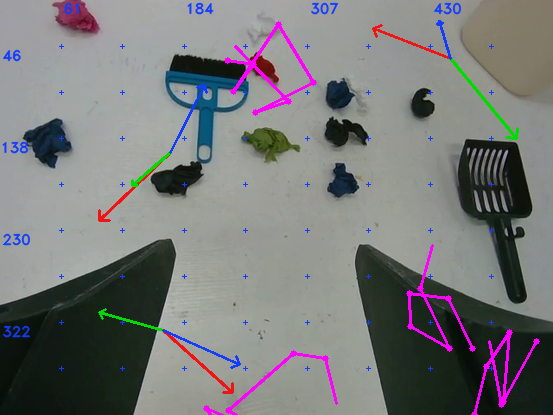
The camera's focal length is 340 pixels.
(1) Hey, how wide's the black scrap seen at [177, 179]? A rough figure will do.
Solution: 3 cm
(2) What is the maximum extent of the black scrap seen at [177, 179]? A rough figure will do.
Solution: 6 cm
